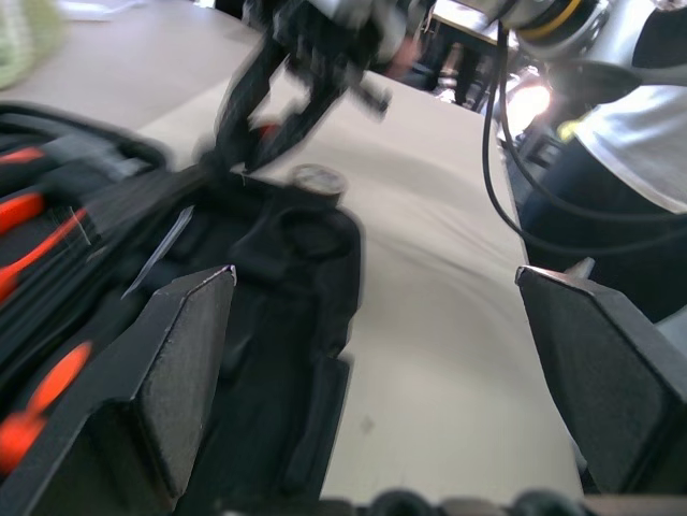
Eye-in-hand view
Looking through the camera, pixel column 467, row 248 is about 0.37 meters away.
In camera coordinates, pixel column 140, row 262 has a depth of 0.22 meters.
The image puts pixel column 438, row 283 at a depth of 0.33 meters.
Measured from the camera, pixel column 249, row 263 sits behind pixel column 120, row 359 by 0.18 meters.
